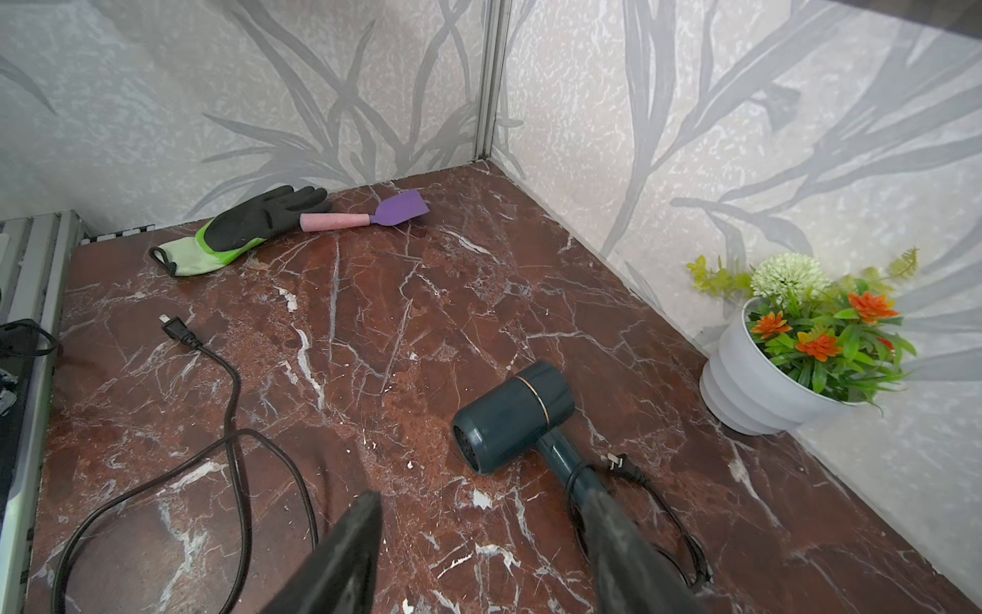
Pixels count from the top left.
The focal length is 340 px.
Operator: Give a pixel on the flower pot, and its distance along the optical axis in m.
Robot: <743, 393>, 0.374 m
